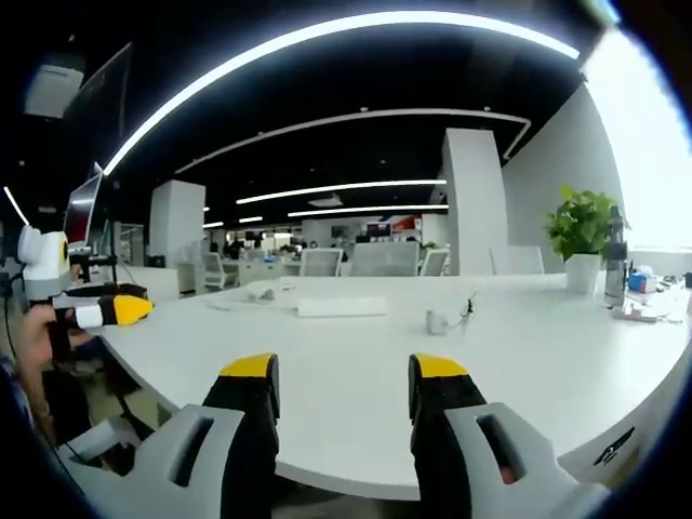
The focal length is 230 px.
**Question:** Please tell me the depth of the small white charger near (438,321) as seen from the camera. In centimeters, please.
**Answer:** I'd estimate 37.6 cm.

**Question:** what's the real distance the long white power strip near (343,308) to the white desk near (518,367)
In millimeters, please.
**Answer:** Roughly 404 mm in a straight line.

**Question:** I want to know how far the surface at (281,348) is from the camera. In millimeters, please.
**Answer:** Close to 336 mm.

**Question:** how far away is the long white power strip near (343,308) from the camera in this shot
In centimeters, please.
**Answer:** It's 54.1 cm away.

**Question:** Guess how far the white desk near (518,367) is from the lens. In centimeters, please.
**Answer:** 20.8 cm or so.

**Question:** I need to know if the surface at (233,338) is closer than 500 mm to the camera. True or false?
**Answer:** true

